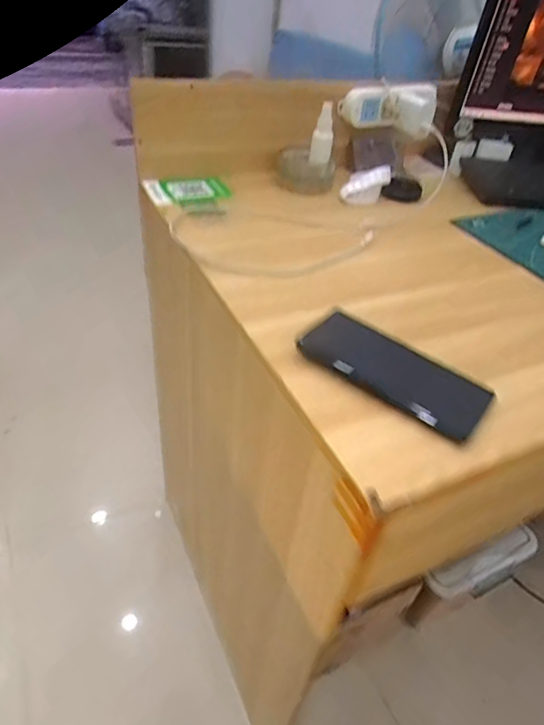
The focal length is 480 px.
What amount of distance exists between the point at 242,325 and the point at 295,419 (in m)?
0.117

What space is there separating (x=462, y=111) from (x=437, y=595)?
2.897 ft

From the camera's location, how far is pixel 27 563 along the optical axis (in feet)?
3.565

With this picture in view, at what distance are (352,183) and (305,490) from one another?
0.506 m

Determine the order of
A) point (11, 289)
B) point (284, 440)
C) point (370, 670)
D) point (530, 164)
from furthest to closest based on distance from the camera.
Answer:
point (11, 289)
point (370, 670)
point (530, 164)
point (284, 440)

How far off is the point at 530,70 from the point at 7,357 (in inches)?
58.38

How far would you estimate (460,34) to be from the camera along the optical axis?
111.2 cm

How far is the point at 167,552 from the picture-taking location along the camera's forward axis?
119.6cm

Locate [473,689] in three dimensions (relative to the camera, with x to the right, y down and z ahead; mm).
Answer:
(431, 699, 1033)

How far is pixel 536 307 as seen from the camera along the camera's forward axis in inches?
21.94

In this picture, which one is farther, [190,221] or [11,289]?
[11,289]

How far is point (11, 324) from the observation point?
1578mm

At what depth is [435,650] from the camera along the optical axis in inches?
42.65

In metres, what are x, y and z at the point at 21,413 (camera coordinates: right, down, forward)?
(-0.688, 0.141, 1.326)

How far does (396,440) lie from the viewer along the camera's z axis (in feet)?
1.218

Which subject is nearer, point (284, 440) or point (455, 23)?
point (284, 440)

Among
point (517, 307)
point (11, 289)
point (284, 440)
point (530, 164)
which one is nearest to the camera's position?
point (284, 440)

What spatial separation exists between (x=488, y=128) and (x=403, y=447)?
0.745 metres

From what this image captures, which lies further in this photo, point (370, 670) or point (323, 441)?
point (370, 670)

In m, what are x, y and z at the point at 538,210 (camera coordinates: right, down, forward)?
(0.415, -0.237, 0.753)

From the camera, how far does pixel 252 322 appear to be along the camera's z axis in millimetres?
463

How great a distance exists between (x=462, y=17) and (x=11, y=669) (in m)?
1.679

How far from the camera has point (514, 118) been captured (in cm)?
85.4
